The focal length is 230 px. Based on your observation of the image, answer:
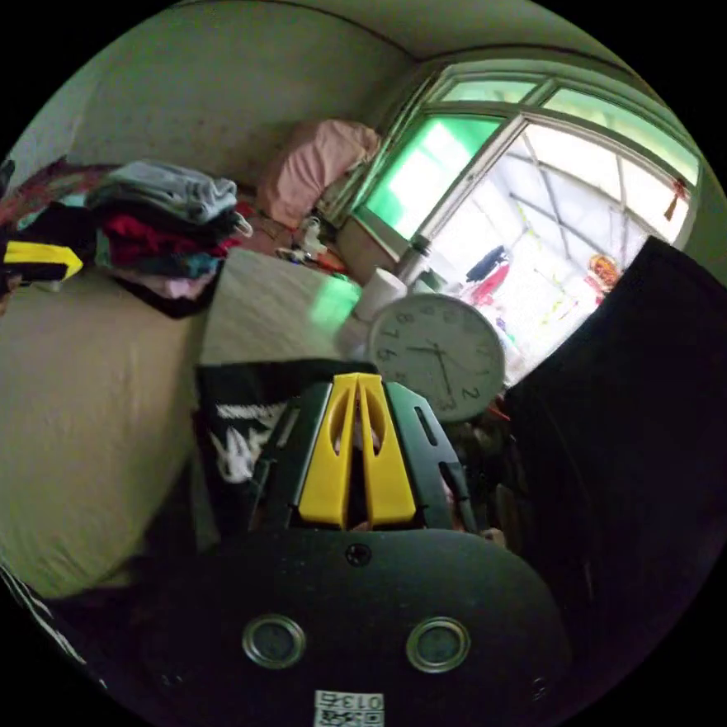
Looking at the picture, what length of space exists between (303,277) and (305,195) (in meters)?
1.18

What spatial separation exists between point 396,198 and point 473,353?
1.62m

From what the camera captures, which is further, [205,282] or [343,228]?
[343,228]

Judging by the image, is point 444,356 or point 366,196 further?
point 366,196

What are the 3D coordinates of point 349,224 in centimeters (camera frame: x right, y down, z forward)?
(-9.3, -98.6, 148.0)

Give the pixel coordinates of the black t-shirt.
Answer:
(240, 427)

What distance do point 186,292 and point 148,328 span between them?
0.14 metres

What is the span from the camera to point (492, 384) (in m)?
0.48

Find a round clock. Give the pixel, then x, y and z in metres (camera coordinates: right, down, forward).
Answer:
[440, 353], at (0.189, -0.026, 0.555)

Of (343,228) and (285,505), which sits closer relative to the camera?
(285,505)

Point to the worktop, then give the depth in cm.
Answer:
(278, 306), 56.5 cm

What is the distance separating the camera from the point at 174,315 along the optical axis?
0.42 m

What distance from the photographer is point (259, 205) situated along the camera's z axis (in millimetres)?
1351

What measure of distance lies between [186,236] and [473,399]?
0.74 m

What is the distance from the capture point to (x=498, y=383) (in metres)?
0.48

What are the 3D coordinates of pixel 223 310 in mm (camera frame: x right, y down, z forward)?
(-313, -122, 458)

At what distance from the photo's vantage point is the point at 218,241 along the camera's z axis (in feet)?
1.51

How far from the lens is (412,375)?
537mm

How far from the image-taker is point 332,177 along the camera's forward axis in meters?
1.40

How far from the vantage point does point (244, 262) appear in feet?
2.00
